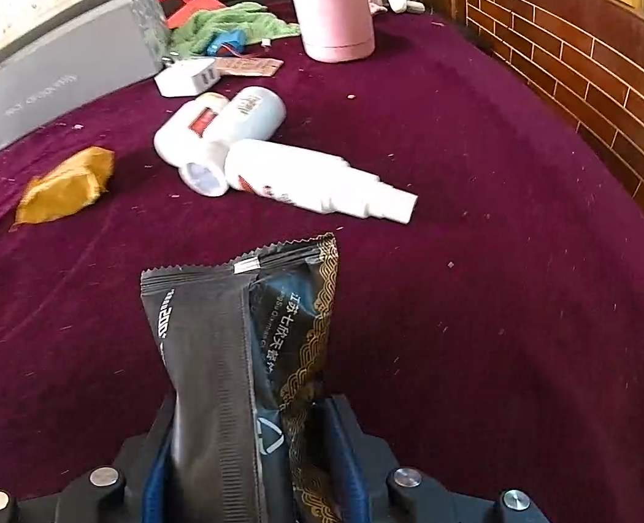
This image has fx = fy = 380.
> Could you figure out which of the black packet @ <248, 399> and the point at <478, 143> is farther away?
The point at <478, 143> is more distant.
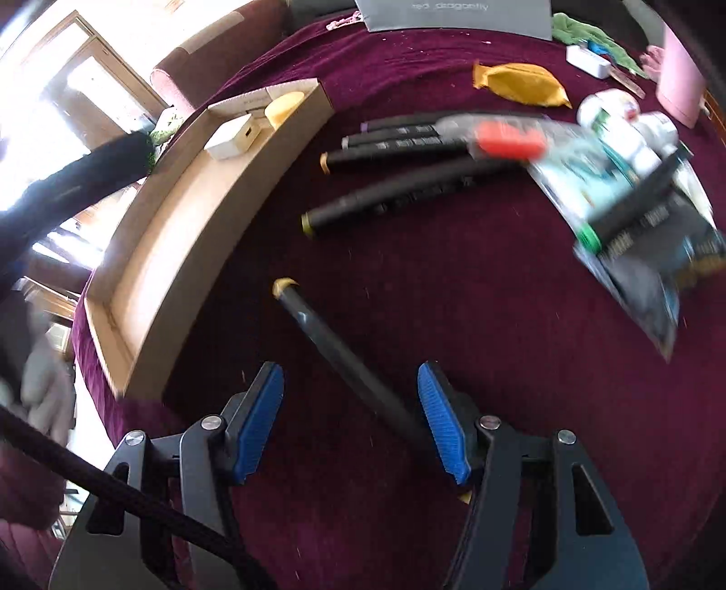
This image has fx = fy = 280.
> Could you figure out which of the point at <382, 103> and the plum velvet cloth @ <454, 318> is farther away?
The point at <382, 103> is more distant.
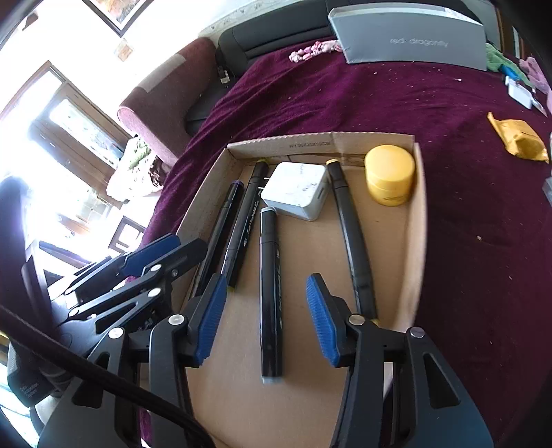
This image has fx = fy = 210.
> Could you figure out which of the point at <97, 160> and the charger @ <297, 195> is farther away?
The point at <97, 160> is more distant.
